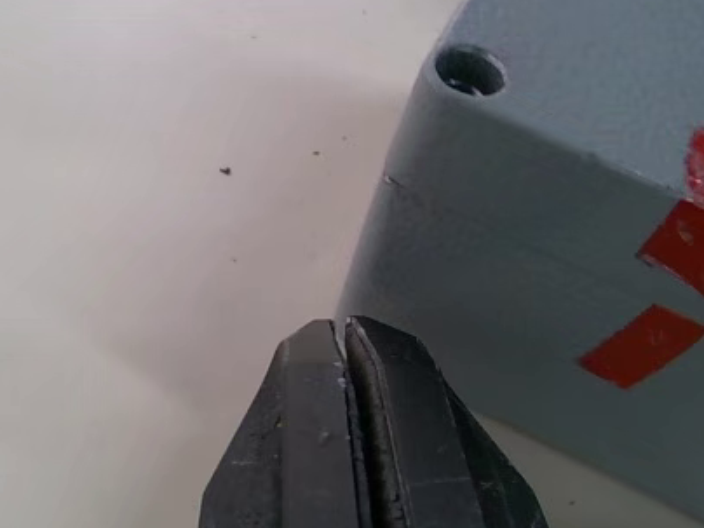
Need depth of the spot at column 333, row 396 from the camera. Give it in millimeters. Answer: 76
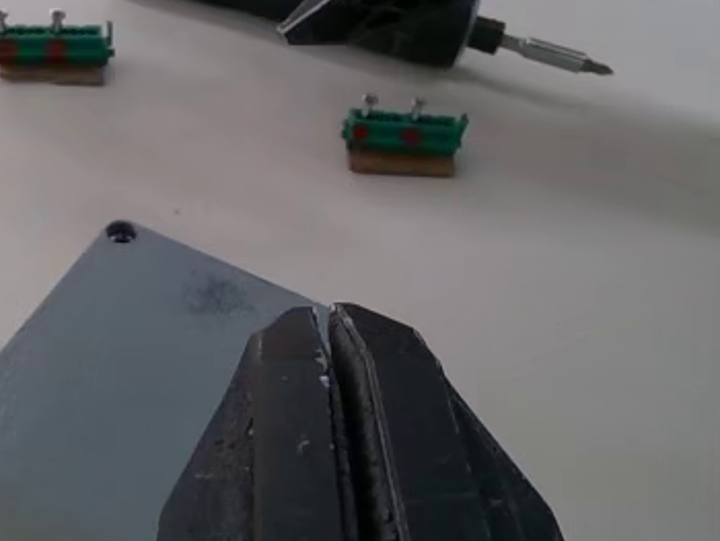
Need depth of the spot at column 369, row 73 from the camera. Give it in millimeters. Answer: 366
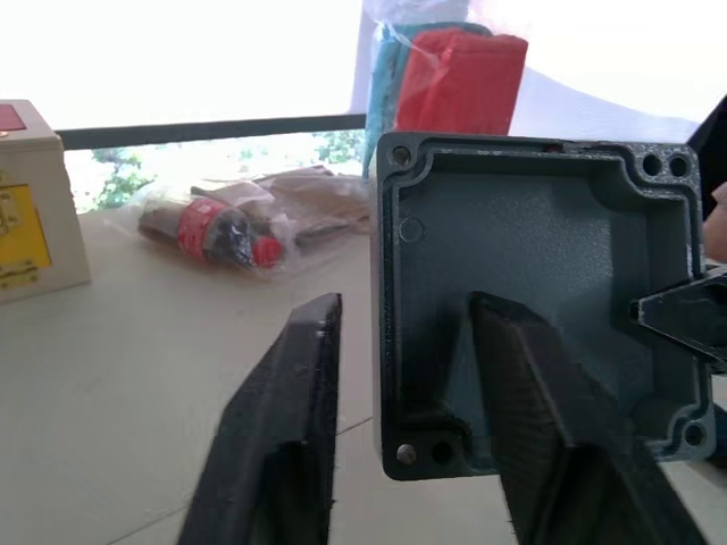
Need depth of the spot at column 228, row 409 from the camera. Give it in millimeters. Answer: 65
